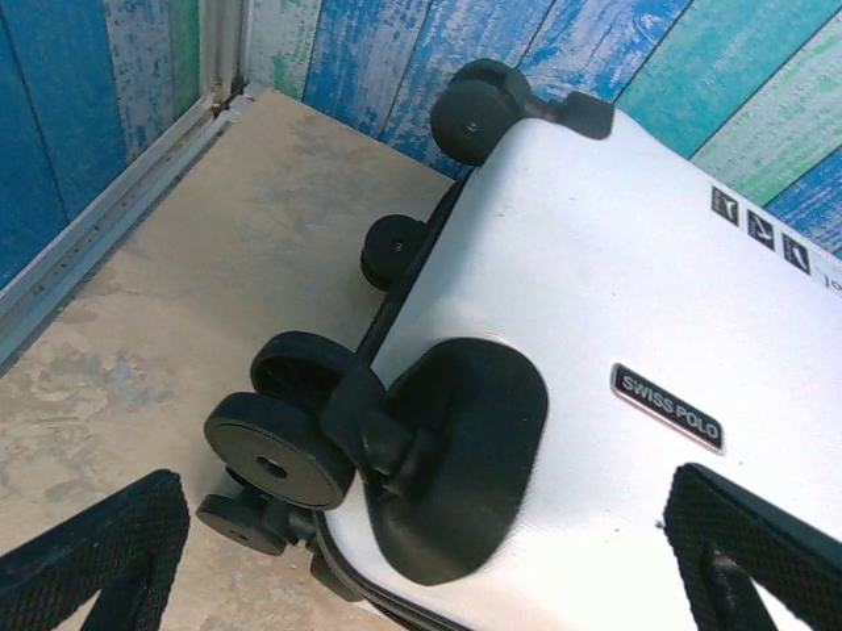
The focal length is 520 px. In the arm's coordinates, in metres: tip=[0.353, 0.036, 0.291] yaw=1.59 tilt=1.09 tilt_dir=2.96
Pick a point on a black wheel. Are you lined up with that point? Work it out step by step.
Black wheel: at (234, 518)
Spot straight below the gripper: (268, 601)
Error right in the image ≈ -0.029 m
Error up in the image ≈ 0.038 m
Image right, in the arm's axes = (cos(yaw), sin(yaw)) = (cos(1.59), sin(1.59)) = (-0.019, 1.000)
Image up, in the arm's axes = (-sin(yaw), cos(yaw)) = (-1.000, -0.019)
Move = error right * image right + error up * image up = -0.029 * (-0.019, 1.000) + 0.038 * (-1.000, -0.019) = (-0.037, -0.030) m
New position = tip + move = (0.353, 0.036) + (-0.037, -0.030) = (0.316, 0.006) m
Distance to move = sqrt((-0.037)^2 + (-0.030)^2) = 0.048 m
Lined up (within 0.02 m)? 0.048 >= 0.02, so no
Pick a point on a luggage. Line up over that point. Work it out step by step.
Luggage: at (574, 430)
Spot straight below the gripper: (268, 601)
Error right in the image ≈ 0.078 m
Error up in the image ≈ 0.043 m
Image right, in the arm's axes = (cos(yaw), sin(yaw)) = (cos(1.59), sin(1.59)) = (-0.019, 1.000)
Image up, in the arm's axes = (-sin(yaw), cos(yaw)) = (-1.000, -0.019)
Move = error right * image right + error up * image up = 0.078 * (-0.019, 1.000) + 0.043 * (-1.000, -0.019) = (-0.044, 0.077) m
New position = tip + move = (0.353, 0.036) + (-0.044, 0.077) = (0.309, 0.113) m
Distance to move = sqrt((-0.044)^2 + 0.077^2) = 0.089 m
Already lined up (within 0.02 m)? 0.089 >= 0.02, so no
